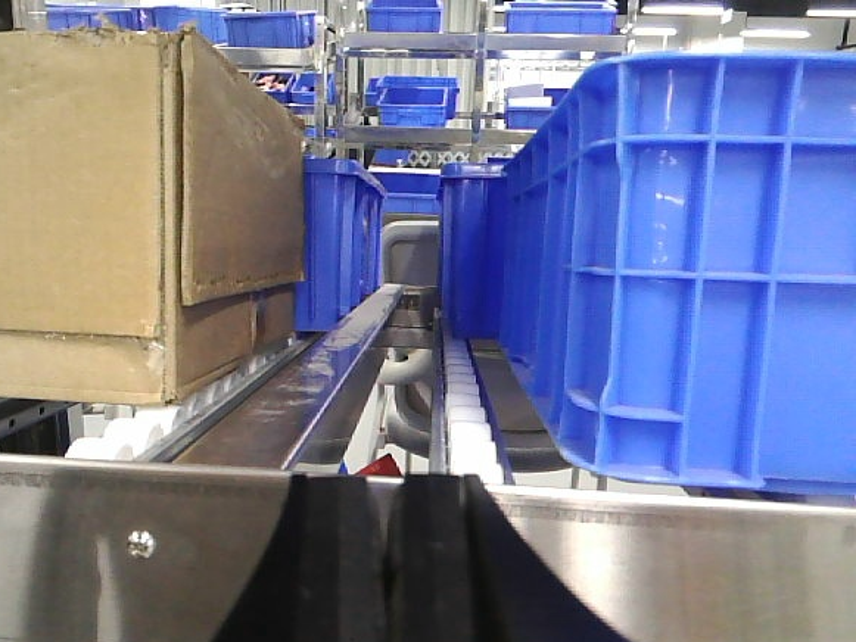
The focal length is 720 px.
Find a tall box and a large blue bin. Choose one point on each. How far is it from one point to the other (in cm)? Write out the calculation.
Tall box: at (44, 177), depth ≈ 38.3 cm
Large blue bin: at (694, 267), depth ≈ 27.8 cm
Difference across the image ≈ 30.2 cm
Depth difference = 38.3 - 27.8 = 10.5 cm
Distance = sqrt(difference across the image^2 + depth difference^2) = sqrt(30.2^2 + 10.5^2) = 32.0 cm
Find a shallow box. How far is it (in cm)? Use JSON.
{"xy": [44, 364], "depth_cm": 39.7}
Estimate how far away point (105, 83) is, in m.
0.374
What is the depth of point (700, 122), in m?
0.272
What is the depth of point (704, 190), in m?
0.274
